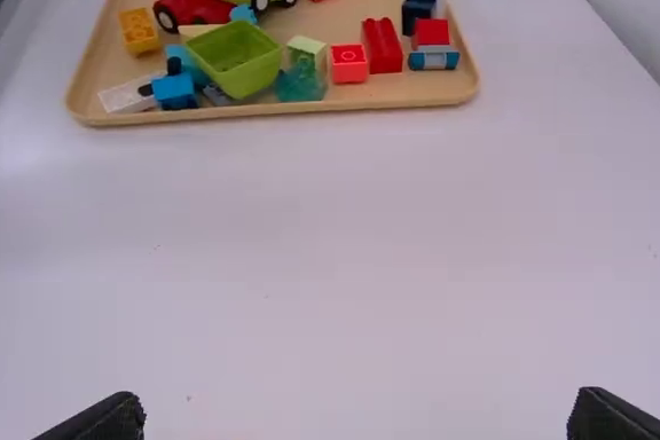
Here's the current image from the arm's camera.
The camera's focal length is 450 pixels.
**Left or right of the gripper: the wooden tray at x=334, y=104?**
Left

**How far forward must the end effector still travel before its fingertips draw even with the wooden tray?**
34.8 centimeters

